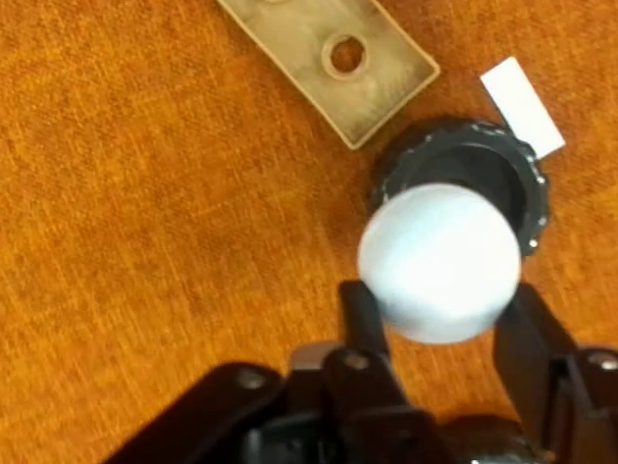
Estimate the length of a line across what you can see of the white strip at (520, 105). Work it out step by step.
Actual size: about 3.8 cm
Edge pixels: (496, 65), (549, 154)
Apparent size = sqrt((549 - 496)^2 + (154 - 65)^2) = 104 px
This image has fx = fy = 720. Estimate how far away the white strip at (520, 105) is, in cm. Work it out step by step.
Distance from the camera = focal length * actual size / apparent size = 720 * 3.8 / 104 = 26.3 cm
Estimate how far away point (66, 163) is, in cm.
26.6
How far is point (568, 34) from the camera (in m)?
0.257
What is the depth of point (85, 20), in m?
0.255
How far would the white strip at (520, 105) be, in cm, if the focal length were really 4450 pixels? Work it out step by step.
Distance from the camera = focal length * actual size / apparent size = 4450 * 3.8 / 104 = 162.6 cm
